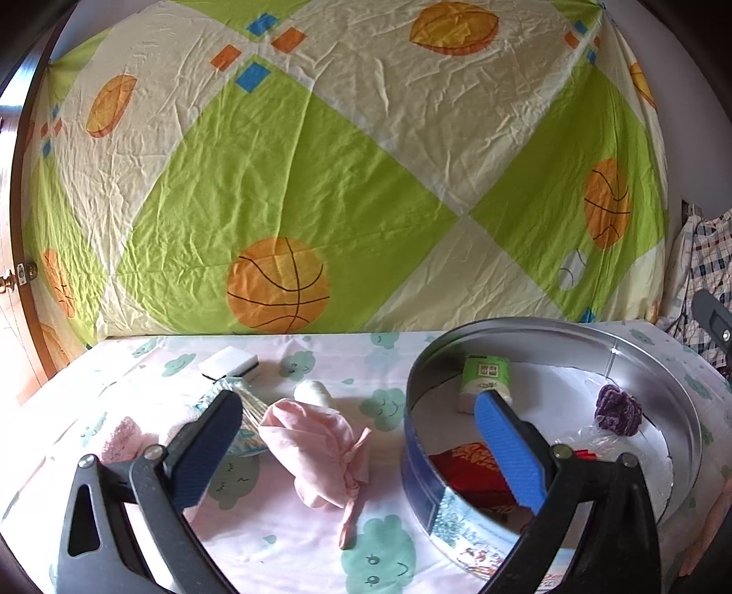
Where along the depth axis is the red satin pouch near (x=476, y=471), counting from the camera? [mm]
I'd say 117 mm.

